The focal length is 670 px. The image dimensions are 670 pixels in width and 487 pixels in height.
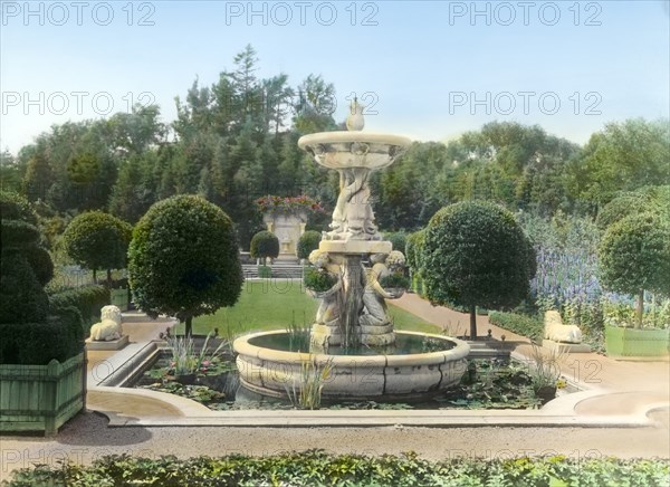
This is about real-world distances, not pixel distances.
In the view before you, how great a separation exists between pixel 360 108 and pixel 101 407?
218 inches

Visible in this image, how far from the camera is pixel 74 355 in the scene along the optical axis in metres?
7.12

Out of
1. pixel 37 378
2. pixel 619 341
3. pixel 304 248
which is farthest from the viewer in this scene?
pixel 304 248

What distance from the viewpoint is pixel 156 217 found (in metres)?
13.3

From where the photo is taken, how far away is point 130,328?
53.2ft

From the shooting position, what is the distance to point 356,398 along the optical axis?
329 inches

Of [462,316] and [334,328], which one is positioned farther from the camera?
[462,316]

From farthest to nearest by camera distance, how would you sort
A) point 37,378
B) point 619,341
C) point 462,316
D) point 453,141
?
point 453,141 → point 462,316 → point 619,341 → point 37,378

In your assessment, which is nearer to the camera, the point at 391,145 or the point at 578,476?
the point at 578,476

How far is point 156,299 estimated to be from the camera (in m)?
13.3

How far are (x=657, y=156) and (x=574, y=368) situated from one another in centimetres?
2220

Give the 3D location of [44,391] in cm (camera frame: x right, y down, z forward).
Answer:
(-284, 144, 654)

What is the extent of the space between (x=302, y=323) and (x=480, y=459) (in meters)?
11.7

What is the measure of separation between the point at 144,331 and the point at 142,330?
24 cm

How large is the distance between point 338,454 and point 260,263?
101ft

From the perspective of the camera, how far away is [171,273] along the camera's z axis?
13.2 meters

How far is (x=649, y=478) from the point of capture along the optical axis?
488 centimetres

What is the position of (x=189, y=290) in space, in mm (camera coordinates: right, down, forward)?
(-2873, 936, 13219)

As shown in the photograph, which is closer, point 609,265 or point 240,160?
point 609,265

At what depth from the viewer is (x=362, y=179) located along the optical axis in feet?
32.6

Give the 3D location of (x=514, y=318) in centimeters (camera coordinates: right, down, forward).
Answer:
(438, 184, 1638)

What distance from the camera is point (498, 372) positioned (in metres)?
10.9

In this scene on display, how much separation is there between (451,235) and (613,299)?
3.81 meters
